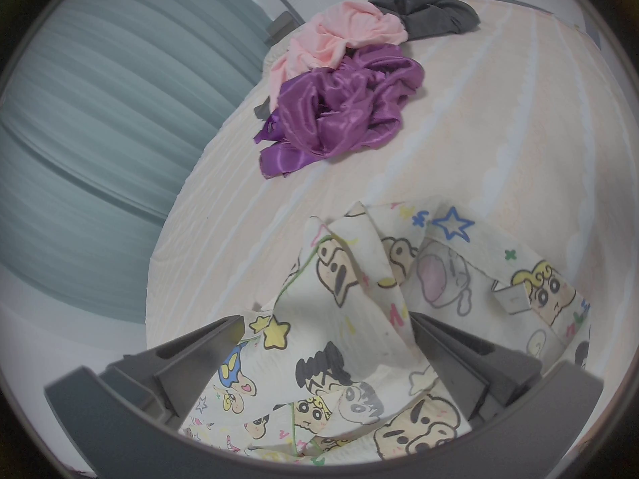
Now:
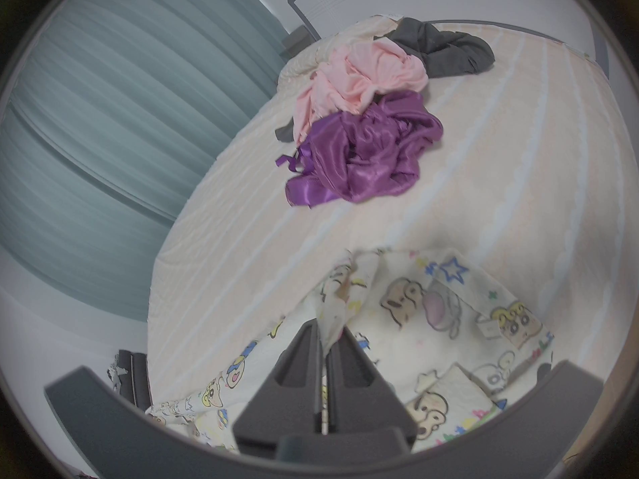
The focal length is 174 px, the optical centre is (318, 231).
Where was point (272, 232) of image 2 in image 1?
[247, 208]
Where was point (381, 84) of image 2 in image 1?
[354, 38]
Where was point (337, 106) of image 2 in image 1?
[308, 65]
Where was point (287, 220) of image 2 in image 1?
[261, 194]
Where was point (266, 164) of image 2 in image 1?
[246, 144]
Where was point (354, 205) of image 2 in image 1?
[330, 165]
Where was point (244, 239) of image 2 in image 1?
[222, 222]
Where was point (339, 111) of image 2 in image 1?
[310, 69]
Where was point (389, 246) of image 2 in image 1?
[370, 203]
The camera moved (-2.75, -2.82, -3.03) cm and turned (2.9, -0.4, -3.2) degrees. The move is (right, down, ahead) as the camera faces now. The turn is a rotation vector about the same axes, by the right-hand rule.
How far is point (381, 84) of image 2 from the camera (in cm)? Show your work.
In image 1: (354, 38)
Lens distortion: too large to triangulate
Estimated depth ≈ 18.1 cm
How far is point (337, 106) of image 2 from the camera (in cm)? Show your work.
In image 1: (308, 65)
Lens distortion: too large to triangulate
Estimated depth ≈ 21.3 cm
